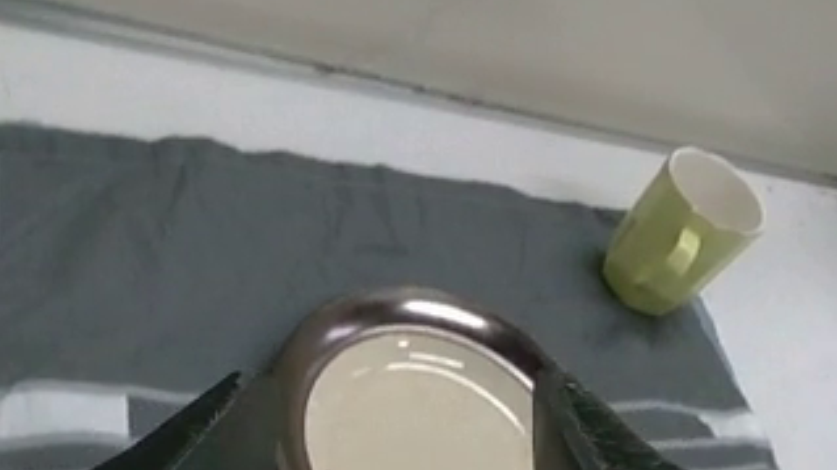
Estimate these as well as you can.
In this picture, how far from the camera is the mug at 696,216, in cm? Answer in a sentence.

The mug at 696,216 sits 69.7 cm from the camera.

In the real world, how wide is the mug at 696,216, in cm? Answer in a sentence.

To grasp the mug at 696,216, the gripper must open about 7.6 cm.

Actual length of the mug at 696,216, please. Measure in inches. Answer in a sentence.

The actual length of the mug at 696,216 is close to 5.0 in.

